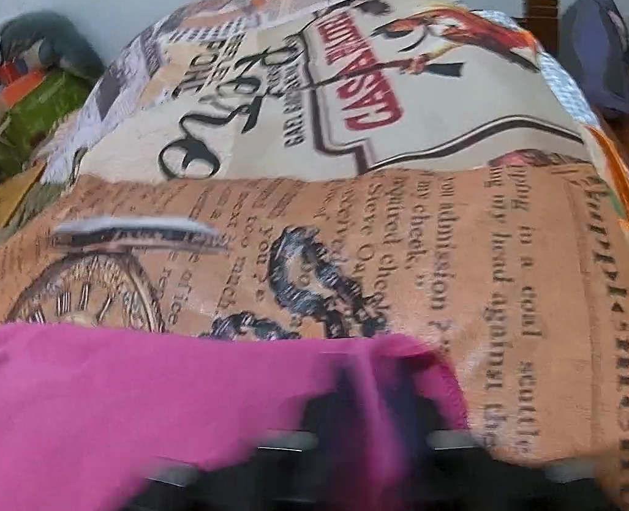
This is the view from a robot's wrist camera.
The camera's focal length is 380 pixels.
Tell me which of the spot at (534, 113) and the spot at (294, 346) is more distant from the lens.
spot at (534, 113)

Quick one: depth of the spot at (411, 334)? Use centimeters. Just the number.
12.8

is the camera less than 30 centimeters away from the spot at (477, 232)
Yes.

